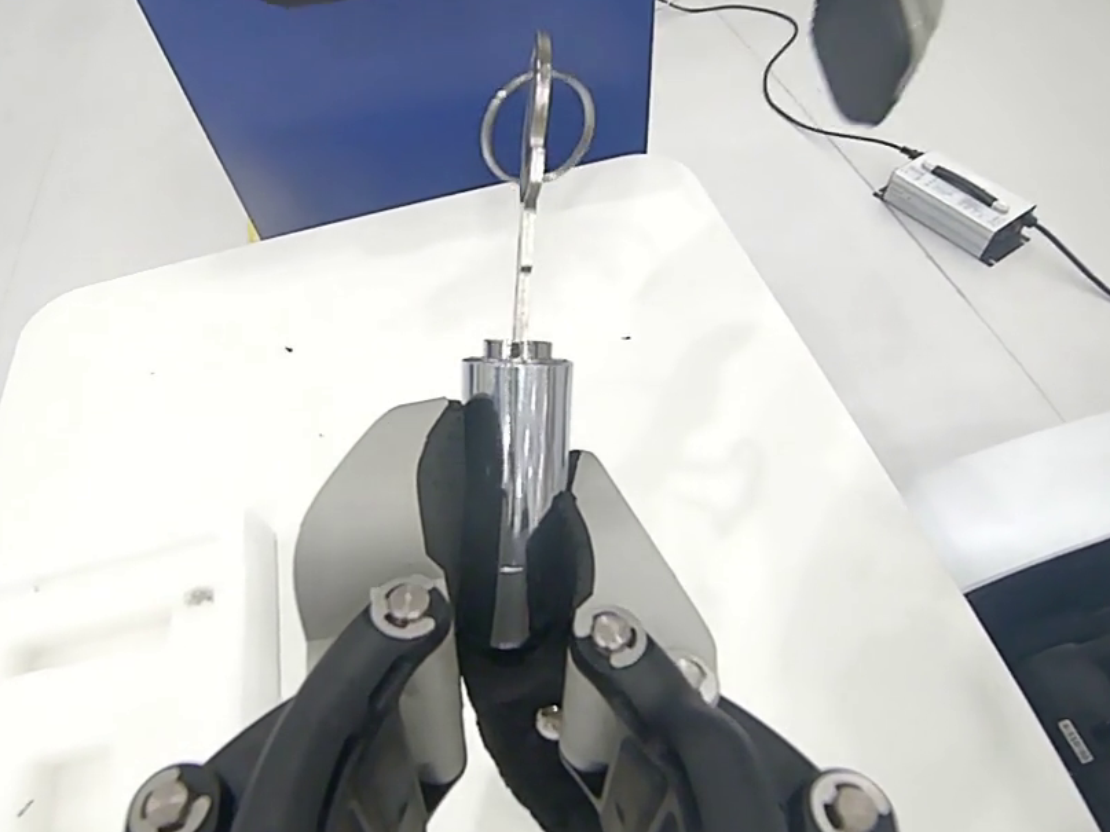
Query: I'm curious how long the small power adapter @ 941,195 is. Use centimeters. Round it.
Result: Best guess, 28 centimeters.
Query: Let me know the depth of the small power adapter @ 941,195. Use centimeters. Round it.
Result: Around 128 centimeters.
